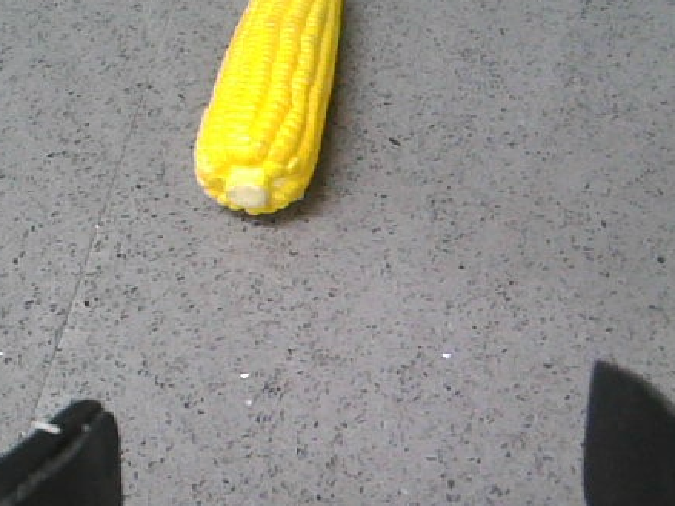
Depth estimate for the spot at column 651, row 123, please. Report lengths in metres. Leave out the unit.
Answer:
0.357
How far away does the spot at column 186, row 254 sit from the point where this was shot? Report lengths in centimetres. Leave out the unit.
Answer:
31.5
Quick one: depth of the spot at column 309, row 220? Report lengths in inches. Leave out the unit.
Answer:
12.8
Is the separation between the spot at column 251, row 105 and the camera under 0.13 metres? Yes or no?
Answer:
no
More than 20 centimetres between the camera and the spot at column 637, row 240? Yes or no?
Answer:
yes
